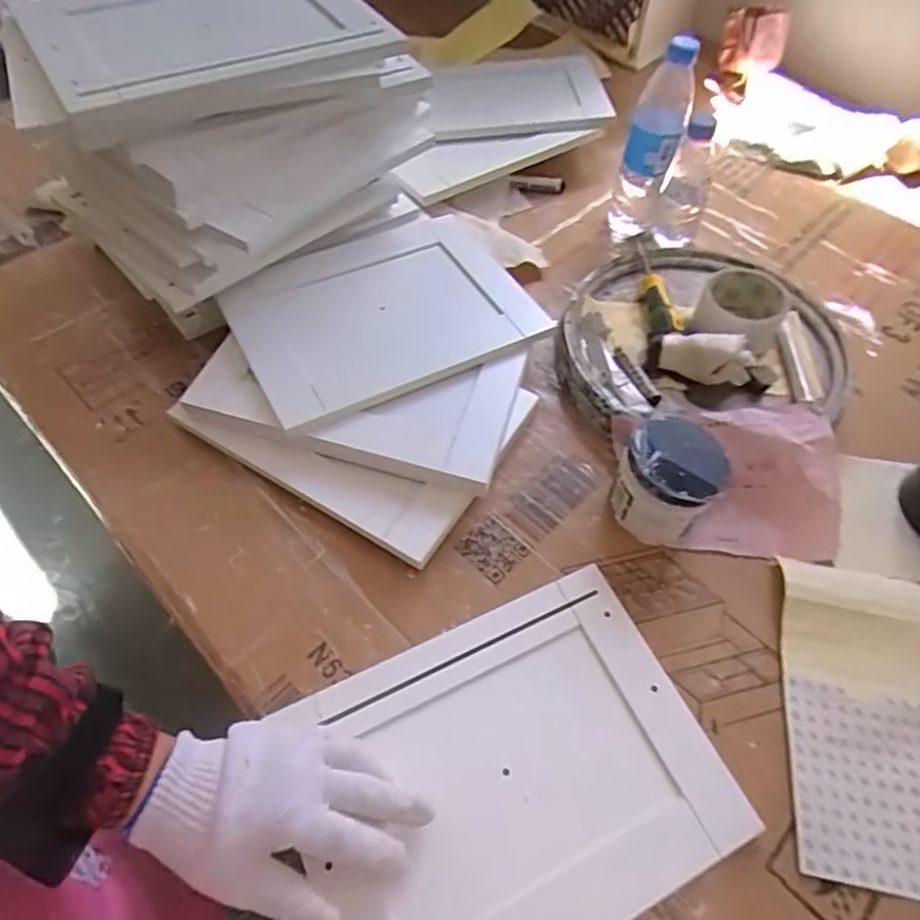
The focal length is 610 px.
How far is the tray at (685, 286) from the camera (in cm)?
63.4
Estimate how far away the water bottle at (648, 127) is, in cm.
68.9
